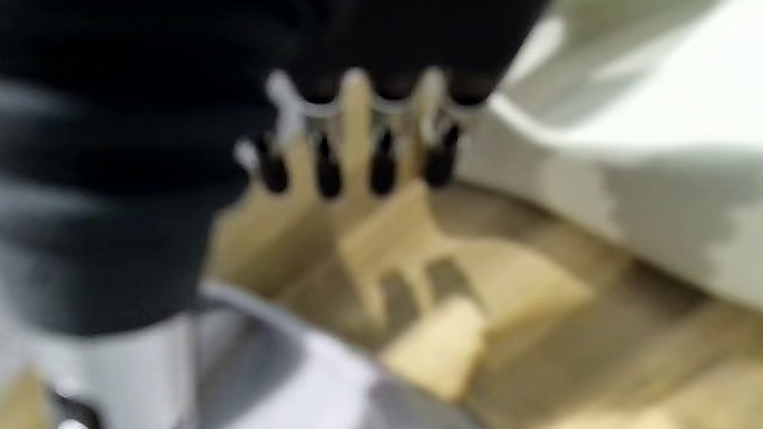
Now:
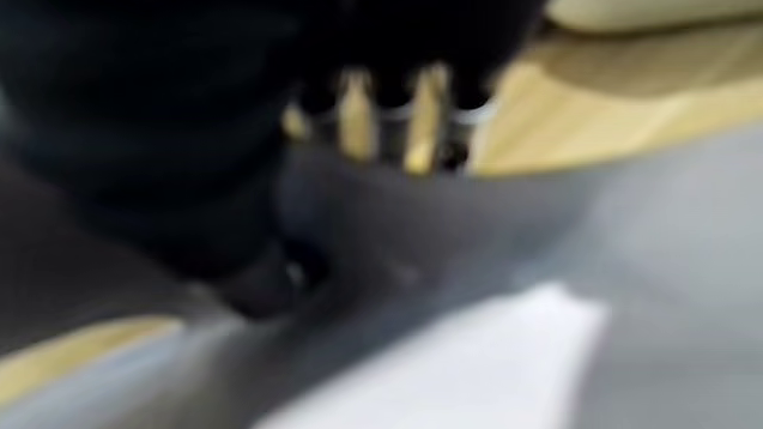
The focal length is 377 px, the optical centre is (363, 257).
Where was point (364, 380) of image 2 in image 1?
[278, 387]
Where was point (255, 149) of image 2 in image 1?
on the gripper
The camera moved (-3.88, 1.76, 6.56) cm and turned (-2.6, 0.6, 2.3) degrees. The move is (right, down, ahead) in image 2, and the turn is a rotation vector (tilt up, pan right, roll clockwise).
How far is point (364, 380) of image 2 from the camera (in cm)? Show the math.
Same point in image 1: (278, 387)
Lens distortion: small
Without the rotation = (278, 387) rotated by (2.6, -0.6, -2.3) degrees = (280, 372)
Shift in x = 280 − 364 = -84 px
Pixels from centre = 280 − 363 = -83 px
Depth = (focal length × move right − pixels from centre × move ahead) / shift = (377 × (-3.88) − (-83) × 6.56) / (-84) = (-1462.76 − (-544.48)) / (-84) = -918.28 / (-84) = 10.9 cm
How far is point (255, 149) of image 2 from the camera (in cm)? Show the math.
Same point in image 1: it moves with the camera, so can't triangulate
Depth by eye ≈ 6.2 cm
